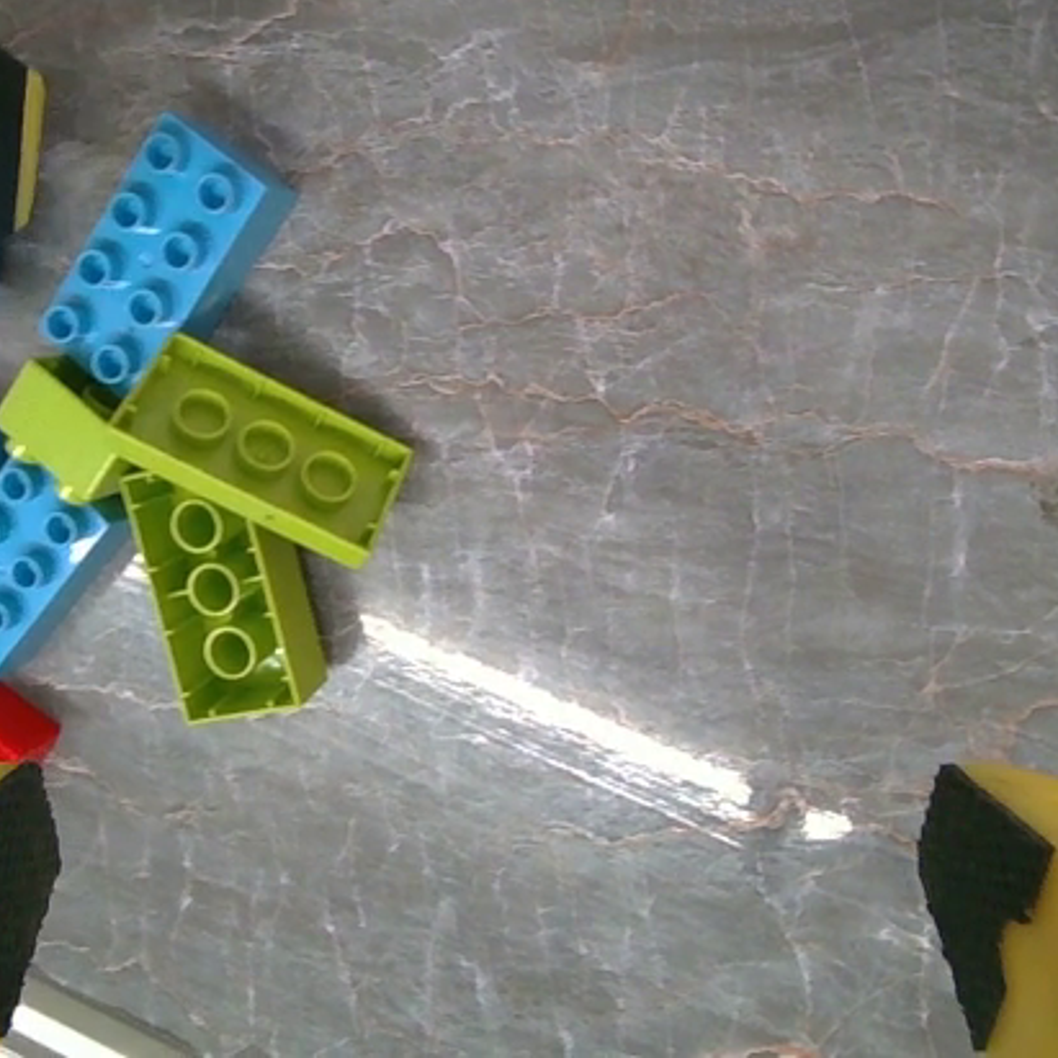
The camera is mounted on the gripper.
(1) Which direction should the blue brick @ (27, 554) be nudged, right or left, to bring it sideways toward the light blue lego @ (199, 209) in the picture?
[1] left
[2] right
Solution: [2]
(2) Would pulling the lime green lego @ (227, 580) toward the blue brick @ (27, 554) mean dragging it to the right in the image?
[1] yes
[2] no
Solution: [2]
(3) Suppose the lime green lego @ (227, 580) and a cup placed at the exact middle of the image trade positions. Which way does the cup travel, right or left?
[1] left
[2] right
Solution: [1]
